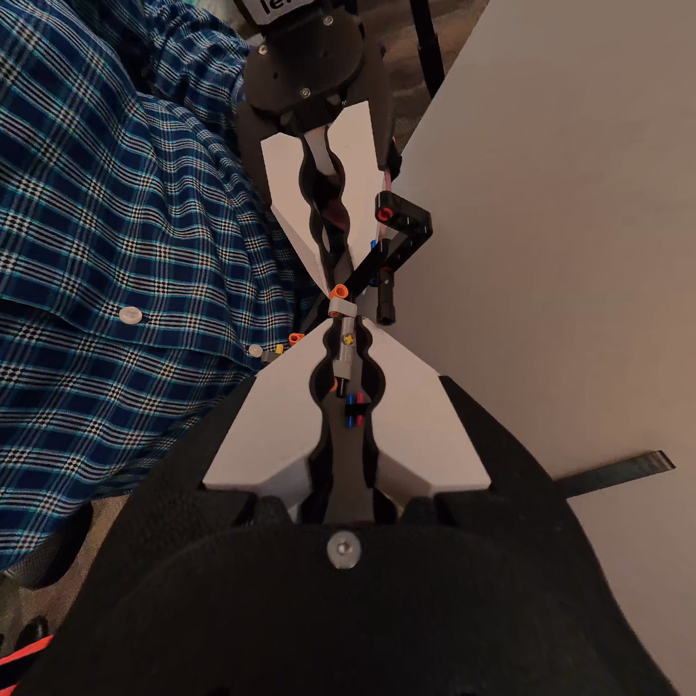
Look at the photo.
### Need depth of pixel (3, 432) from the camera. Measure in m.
Pixel (3, 432) sits about 0.126 meters away.

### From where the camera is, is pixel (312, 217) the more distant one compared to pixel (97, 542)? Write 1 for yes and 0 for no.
0

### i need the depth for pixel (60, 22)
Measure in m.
The camera is 0.130 meters from pixel (60, 22).

